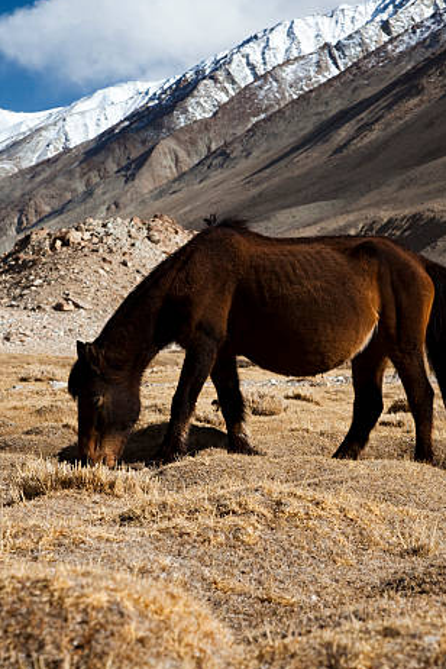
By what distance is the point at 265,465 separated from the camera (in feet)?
28.2

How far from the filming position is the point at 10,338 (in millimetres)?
31332

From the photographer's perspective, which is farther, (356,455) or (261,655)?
(356,455)

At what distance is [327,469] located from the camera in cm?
831

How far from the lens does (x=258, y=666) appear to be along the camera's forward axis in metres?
3.14

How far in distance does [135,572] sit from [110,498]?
2.45 meters

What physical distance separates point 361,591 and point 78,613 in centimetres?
186

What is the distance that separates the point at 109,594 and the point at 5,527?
1.79 meters

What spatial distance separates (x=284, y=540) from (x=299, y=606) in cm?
102

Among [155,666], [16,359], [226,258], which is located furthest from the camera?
[16,359]

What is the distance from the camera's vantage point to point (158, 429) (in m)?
11.4

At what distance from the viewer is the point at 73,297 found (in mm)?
35710

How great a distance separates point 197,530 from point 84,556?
958mm

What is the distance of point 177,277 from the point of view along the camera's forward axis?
8303mm

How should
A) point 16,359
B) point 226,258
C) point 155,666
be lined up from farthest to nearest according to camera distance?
point 16,359
point 226,258
point 155,666

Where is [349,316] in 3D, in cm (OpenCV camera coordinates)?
(139, -20, 857)

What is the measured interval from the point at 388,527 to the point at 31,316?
3006 cm

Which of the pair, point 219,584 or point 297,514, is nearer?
point 219,584

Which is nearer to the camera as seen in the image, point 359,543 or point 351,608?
point 351,608

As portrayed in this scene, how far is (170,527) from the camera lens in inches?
207

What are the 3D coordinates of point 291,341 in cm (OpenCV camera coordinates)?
(74, 7, 839)

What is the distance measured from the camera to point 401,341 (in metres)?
9.12

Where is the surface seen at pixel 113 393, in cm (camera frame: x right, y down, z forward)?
(-109, 58, 787)
